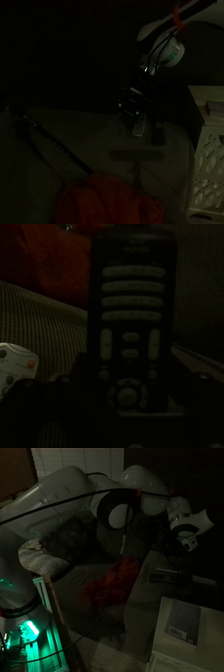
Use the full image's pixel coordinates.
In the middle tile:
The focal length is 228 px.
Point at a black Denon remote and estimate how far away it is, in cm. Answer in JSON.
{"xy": [132, 308], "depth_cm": 12.8}
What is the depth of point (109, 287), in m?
0.13
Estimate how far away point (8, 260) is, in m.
0.38
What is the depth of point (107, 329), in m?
0.13
